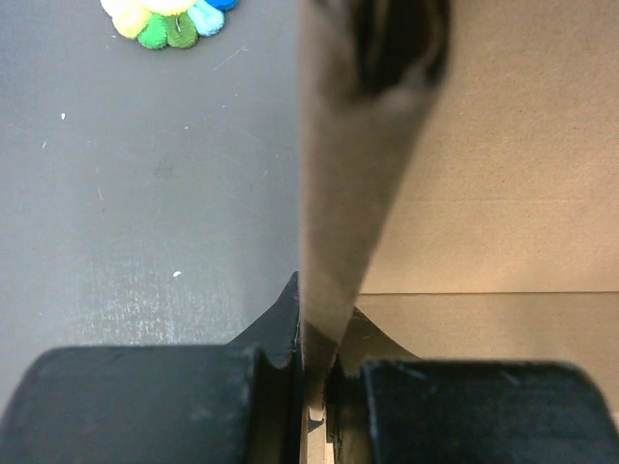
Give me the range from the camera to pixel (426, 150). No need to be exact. Approximately 0.11 m.
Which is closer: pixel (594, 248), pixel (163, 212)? Pixel (594, 248).
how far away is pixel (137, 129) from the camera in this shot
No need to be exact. Approximately 0.20 m.
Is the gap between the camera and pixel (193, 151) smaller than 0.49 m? Yes.
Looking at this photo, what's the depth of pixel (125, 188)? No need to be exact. Approximately 0.20 m.
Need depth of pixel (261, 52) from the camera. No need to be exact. Approximately 0.21 m.
